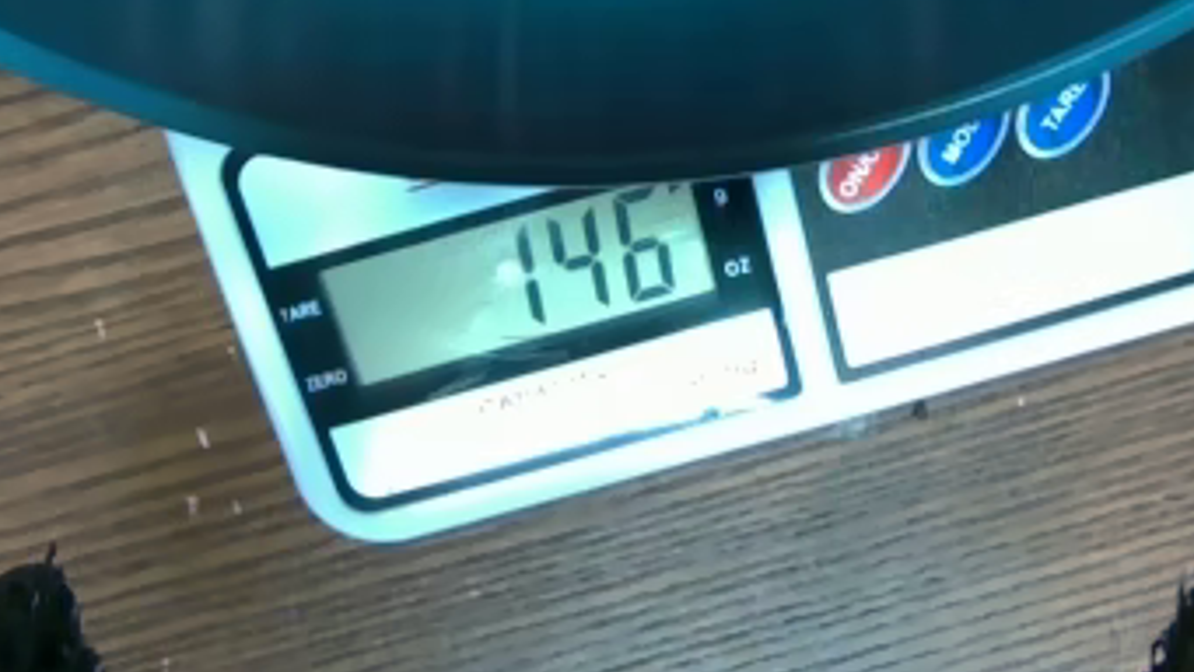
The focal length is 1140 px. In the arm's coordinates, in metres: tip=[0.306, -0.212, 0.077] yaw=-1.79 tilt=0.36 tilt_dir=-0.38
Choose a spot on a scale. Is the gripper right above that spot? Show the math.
Scale: pixel (523, 341)
Where the gripper would land: (613, 420)
Gap right in the picture ≈ -0.013 m
Gap up in the picture ≈ 0.012 m
Picture right, in the arm's axes = (cos(yaw), sin(yaw)) = (cos(-1.79), sin(-1.79)) = (-0.217, -0.976)
Picture up, in the arm's axes = (-sin(yaw), cos(yaw)) = (0.976, -0.217)
Move = gap right * picture right + gap up * picture up = -0.013 * (-0.217, -0.976) + 0.012 * (0.976, -0.217) = (0.015, 0.010) m
Goal = tip + move = (0.306, -0.212) + (0.015, 0.010) = (0.321, -0.202) m
Length of the move = sqrt(0.015^2 + 0.010^2) = 0.018 m
Lined up (within 0.02 m)? 0.018 < 0.02, so yes
